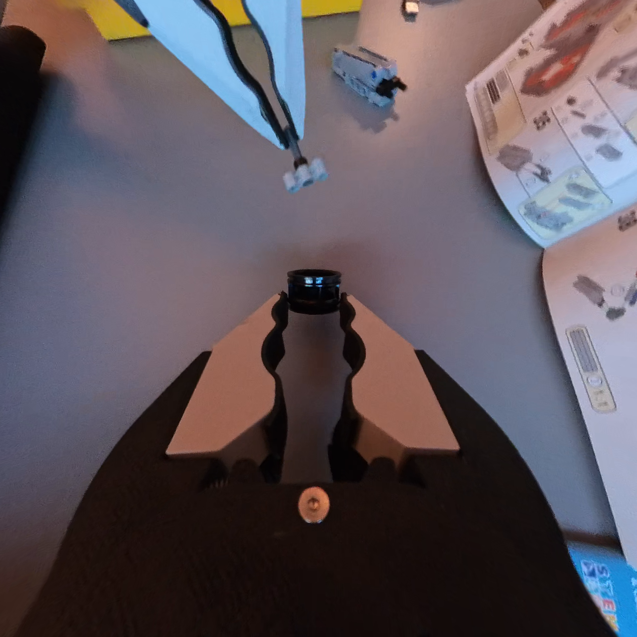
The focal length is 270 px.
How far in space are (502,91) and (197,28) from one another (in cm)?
23.9

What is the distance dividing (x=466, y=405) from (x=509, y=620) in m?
0.043

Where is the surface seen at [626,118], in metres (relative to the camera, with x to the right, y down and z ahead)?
(0.161, -0.105, 0.140)

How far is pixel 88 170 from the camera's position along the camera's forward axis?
8.35 inches

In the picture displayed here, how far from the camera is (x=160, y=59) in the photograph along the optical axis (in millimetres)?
259

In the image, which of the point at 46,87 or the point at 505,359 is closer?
the point at 505,359

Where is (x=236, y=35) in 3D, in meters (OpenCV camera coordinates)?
(-0.084, -0.288, 0.273)

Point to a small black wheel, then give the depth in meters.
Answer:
(314,291), 0.139 meters

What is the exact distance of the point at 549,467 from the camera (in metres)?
0.147

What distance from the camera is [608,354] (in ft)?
0.473

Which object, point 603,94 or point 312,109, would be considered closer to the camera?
point 603,94

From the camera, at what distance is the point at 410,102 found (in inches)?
9.59

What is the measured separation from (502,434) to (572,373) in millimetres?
137

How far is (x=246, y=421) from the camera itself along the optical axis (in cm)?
7.0

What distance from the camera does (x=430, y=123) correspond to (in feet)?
0.770

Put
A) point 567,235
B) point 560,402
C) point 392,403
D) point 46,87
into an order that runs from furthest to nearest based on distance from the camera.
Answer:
point 46,87 > point 567,235 > point 560,402 > point 392,403

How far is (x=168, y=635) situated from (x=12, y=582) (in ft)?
0.569

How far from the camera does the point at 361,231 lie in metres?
0.197
